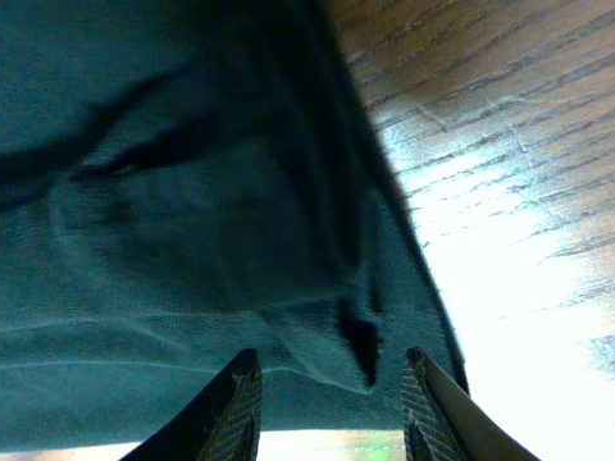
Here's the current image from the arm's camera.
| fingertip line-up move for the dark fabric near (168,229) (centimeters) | 4 left, 3 up |
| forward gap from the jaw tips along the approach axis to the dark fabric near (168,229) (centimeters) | 2 |
